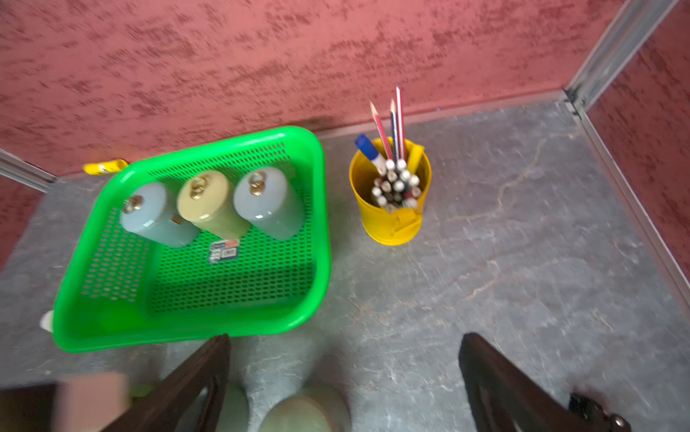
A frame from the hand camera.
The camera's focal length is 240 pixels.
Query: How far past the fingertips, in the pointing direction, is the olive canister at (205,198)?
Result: Approx. 25.2 centimeters
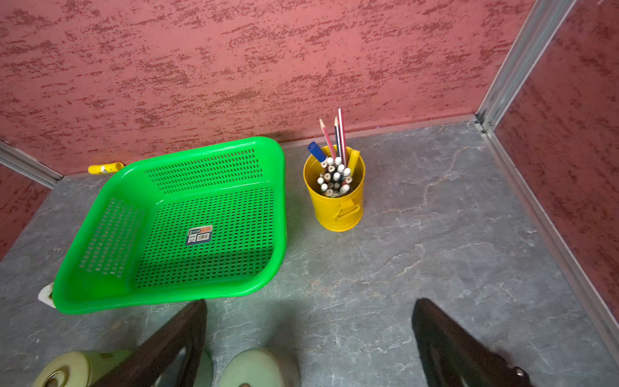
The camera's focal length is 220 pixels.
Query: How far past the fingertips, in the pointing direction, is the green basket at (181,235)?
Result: Approx. 30.0 centimeters
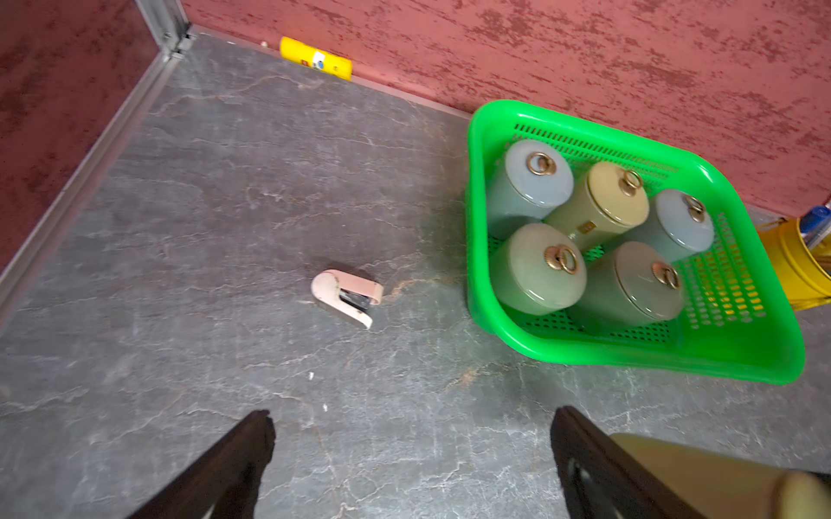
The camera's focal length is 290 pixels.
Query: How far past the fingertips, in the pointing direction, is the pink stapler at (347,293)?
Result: Approx. 17.6 centimeters
